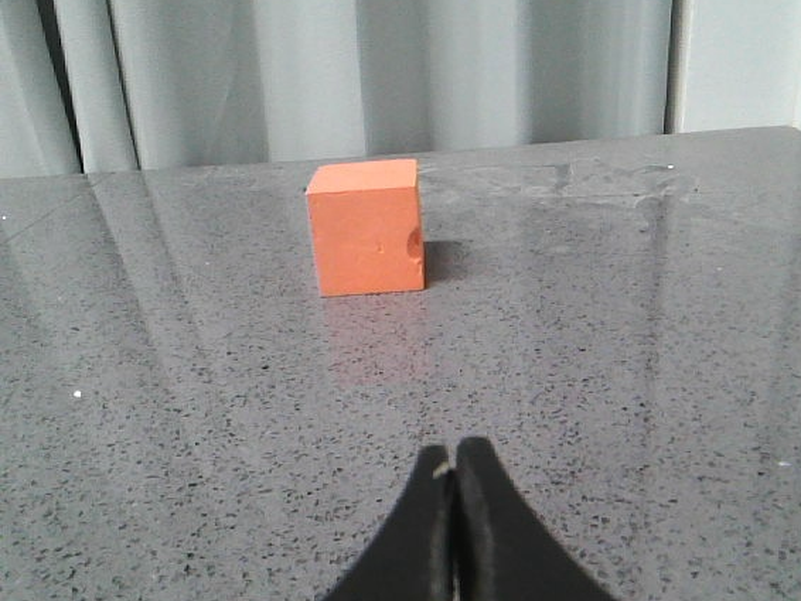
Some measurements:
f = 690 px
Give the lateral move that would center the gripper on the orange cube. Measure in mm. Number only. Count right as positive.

-49

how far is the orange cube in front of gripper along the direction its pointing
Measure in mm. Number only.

276

